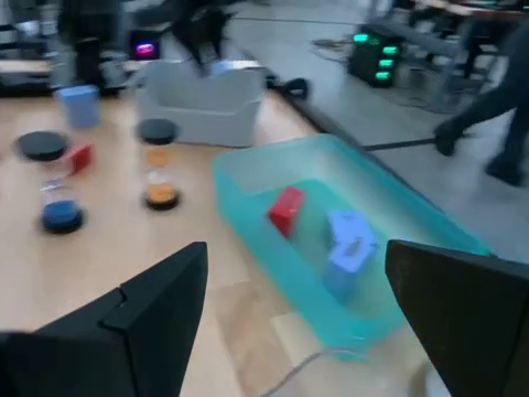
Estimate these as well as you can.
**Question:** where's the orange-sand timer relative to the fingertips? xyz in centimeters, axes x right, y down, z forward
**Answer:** (-12.8, -8.8, 27.2)

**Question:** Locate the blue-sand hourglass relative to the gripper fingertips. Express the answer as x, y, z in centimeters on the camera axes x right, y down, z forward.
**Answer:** (-21.9, -6.6, 22.1)

